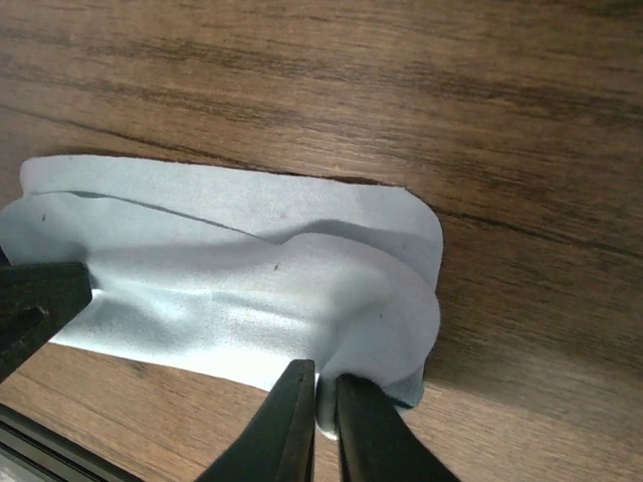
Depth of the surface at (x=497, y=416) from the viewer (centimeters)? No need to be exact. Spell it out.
Nine centimetres.
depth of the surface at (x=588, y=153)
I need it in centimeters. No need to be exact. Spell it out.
Six centimetres.
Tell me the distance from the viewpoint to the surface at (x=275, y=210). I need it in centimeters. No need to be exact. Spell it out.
Nine centimetres.
